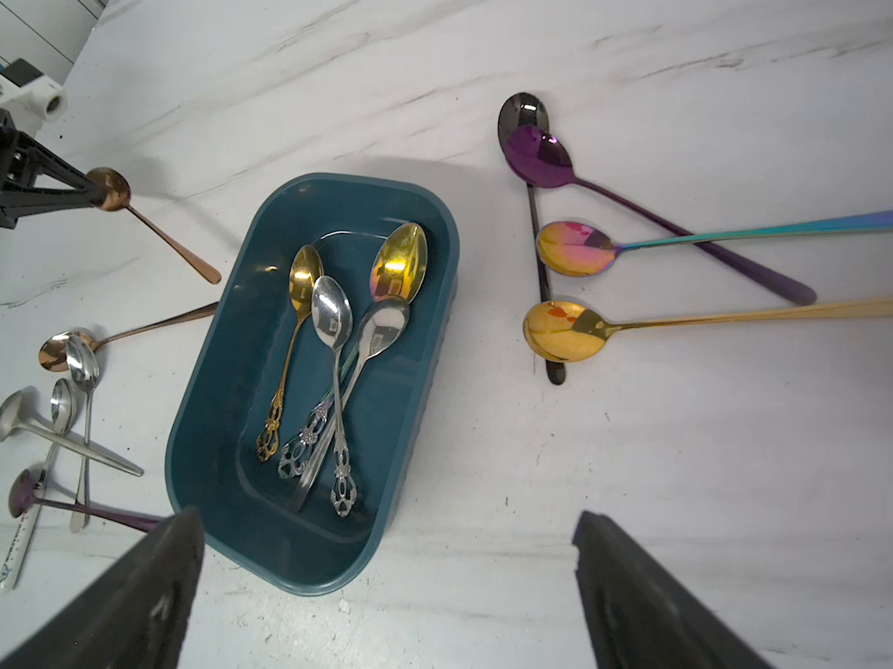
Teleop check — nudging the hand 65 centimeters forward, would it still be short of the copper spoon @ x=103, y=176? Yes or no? No
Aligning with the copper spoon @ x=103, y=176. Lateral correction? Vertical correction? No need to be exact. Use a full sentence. The sideways and vertical offset from the gripper's axis to the copper spoon @ x=103, y=176 is 27 centimeters to the left and 1 centimeter up.
